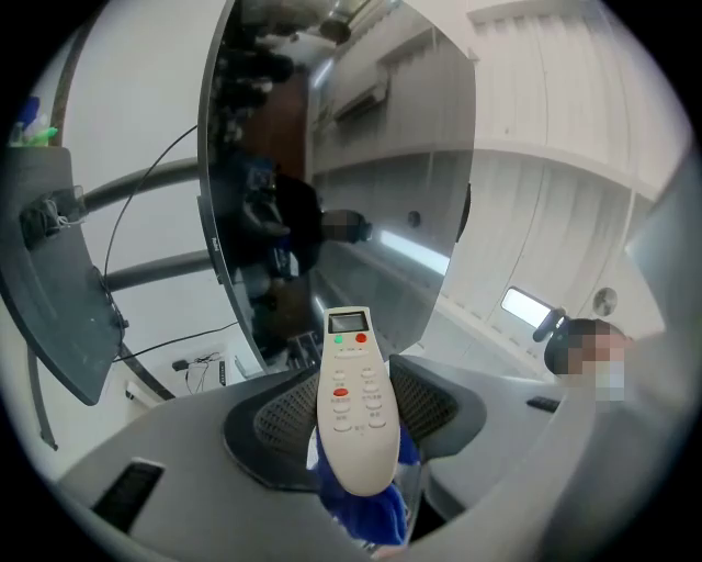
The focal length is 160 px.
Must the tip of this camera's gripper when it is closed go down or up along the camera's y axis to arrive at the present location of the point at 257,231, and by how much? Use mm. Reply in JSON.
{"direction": "up", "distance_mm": 126}

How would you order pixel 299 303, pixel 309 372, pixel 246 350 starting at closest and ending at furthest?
1. pixel 309 372
2. pixel 299 303
3. pixel 246 350

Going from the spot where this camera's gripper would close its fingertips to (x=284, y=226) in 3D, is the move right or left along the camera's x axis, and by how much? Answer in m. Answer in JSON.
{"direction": "left", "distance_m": 0.114}

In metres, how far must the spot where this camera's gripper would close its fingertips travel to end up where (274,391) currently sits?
0.06

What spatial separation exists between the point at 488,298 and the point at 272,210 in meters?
1.96

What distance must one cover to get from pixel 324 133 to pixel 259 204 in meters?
0.15

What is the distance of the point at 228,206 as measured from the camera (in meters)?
0.19

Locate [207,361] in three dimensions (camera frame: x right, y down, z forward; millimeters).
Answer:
(-863, 496, 742)

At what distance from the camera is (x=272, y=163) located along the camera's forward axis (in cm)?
19.0

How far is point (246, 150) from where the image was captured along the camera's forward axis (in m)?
0.17

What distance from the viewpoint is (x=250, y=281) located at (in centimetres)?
25.1

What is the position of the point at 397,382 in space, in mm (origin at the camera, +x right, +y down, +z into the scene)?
(30, 68, 96)

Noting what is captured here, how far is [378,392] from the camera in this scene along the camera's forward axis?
0.308 ft

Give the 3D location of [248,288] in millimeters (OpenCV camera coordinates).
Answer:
(-175, 15, 253)

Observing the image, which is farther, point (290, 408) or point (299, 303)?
point (299, 303)

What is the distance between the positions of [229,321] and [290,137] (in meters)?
0.92

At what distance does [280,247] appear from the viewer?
0.836ft

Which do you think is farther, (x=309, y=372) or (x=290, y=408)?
(x=309, y=372)

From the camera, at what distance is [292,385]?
7.4 centimetres

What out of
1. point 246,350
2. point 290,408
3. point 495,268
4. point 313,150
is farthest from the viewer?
point 495,268

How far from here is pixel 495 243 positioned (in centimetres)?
124.3

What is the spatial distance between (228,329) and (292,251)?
2.780ft

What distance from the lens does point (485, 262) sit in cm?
136.7

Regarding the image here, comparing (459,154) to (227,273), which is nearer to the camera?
(227,273)

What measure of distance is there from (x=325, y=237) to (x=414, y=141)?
10.82 inches

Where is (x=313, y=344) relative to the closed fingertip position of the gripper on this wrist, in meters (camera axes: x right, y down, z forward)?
(-0.106, 0.112, 0.287)

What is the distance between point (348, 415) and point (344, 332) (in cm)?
6.4
